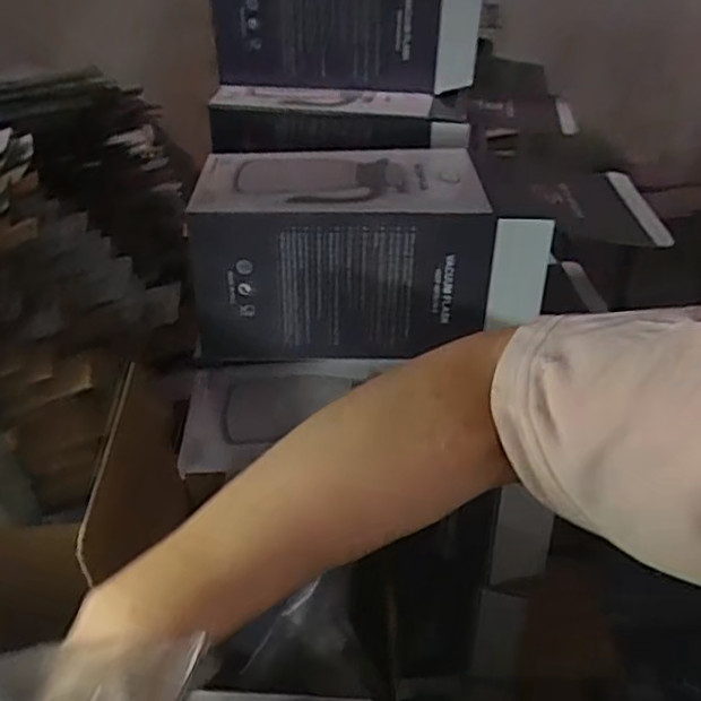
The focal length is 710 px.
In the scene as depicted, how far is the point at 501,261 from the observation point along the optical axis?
611 mm

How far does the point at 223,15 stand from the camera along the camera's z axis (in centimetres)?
86.5

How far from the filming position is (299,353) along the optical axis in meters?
0.66

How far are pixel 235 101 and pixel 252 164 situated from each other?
0.739 ft

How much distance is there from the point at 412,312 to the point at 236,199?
0.18m

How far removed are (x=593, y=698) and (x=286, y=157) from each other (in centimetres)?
66.1

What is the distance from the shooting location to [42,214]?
0.66 m

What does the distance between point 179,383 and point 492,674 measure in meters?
0.43

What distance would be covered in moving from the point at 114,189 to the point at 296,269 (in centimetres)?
34.9

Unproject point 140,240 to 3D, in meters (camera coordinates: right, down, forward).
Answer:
(-0.267, -0.140, 0.900)

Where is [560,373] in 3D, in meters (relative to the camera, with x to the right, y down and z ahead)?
(0.091, 0.010, 0.306)

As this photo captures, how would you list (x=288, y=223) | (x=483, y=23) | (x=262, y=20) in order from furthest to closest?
1. (x=483, y=23)
2. (x=262, y=20)
3. (x=288, y=223)

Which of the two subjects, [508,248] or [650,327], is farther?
[508,248]

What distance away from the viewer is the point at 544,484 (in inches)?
12.99

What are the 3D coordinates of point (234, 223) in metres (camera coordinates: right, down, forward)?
(-0.098, -0.108, 0.599)

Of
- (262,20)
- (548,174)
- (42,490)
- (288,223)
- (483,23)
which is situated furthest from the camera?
(483,23)

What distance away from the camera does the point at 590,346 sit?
1.005 ft

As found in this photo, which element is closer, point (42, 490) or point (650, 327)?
point (650, 327)

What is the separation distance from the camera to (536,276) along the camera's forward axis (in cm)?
62.2

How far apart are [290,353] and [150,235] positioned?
359 millimetres

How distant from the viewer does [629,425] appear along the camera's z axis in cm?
28.3

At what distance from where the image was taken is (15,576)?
52.4cm

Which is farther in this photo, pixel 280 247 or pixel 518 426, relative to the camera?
pixel 280 247
